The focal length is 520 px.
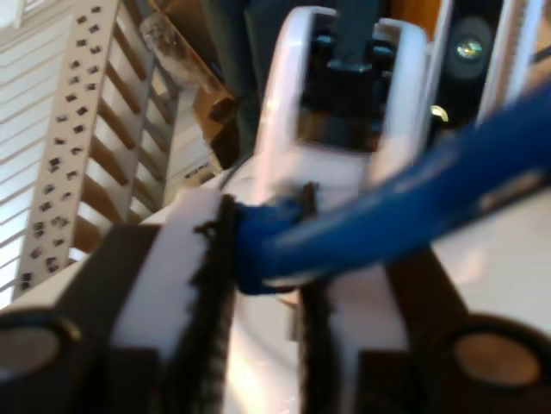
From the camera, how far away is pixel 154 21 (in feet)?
9.11

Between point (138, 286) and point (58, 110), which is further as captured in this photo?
point (58, 110)

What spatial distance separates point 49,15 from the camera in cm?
279.0

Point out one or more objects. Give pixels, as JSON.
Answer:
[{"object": "cable", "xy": [405, 212]}]

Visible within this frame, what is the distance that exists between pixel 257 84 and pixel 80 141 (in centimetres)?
109.8

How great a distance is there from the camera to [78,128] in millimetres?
2766

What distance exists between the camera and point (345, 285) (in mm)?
77

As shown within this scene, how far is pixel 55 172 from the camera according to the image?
2.68 m

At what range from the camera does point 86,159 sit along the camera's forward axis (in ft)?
8.97

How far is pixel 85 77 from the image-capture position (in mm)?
2803

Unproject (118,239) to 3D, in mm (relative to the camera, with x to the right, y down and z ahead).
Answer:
(-27, 6, 88)

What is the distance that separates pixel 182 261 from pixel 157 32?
9.654ft

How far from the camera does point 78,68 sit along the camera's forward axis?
109.93 inches

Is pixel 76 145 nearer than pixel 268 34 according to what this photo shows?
No

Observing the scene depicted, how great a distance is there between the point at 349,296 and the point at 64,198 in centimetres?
278.7

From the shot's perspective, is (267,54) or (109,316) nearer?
(109,316)

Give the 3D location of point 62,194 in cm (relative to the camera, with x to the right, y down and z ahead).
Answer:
(-109.8, -5.3, 264.3)

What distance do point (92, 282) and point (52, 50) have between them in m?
3.15
